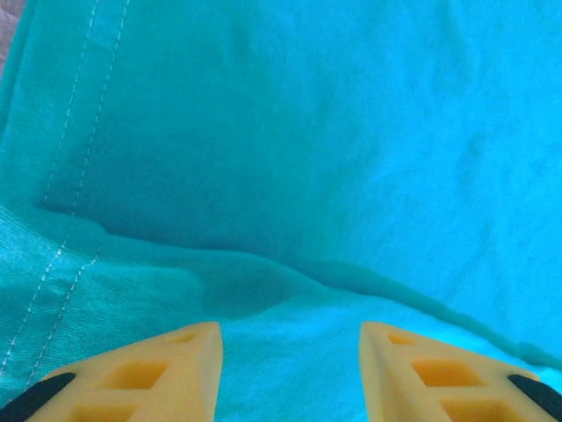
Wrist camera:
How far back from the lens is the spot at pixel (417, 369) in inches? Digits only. 2.7
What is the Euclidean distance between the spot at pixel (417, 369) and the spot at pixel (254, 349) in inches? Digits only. 2.2
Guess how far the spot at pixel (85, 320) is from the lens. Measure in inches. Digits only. 3.5
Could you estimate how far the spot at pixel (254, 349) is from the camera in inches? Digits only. 4.3
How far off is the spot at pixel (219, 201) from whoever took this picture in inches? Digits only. 4.0
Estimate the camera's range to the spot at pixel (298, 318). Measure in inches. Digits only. 4.5
